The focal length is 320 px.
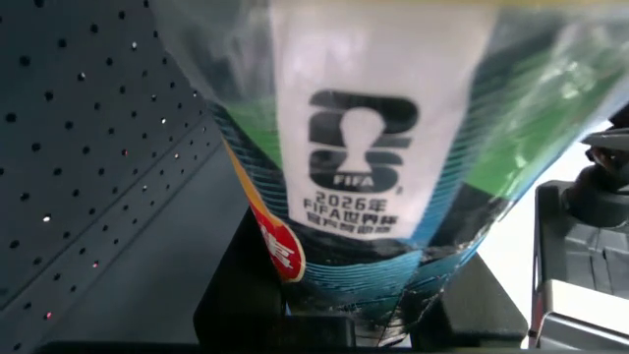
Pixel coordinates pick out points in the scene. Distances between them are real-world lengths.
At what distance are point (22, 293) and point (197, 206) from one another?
158mm

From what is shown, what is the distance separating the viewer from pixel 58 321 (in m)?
0.27

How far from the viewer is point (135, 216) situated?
1.025ft

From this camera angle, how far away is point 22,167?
0.20 metres

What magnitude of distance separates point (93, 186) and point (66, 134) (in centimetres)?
5.2

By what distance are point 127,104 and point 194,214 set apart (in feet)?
0.44

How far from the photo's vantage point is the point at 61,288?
259mm

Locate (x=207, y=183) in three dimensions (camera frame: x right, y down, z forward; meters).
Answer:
(-0.125, 0.001, 0.376)

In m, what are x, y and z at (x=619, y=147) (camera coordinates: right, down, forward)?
(0.357, -0.042, 0.370)

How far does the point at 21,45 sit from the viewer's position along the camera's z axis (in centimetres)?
17.9

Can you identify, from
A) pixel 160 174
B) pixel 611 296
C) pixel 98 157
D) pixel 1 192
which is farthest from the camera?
pixel 611 296

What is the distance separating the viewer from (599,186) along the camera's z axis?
45.9cm

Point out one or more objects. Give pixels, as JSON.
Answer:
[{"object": "tall chip can", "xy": [393, 177]}]

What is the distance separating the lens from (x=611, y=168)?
0.42m

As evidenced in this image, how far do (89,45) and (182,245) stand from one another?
19.0 centimetres

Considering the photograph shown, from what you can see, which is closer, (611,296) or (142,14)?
(142,14)

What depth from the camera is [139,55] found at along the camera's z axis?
0.25 m

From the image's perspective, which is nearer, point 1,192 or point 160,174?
point 1,192
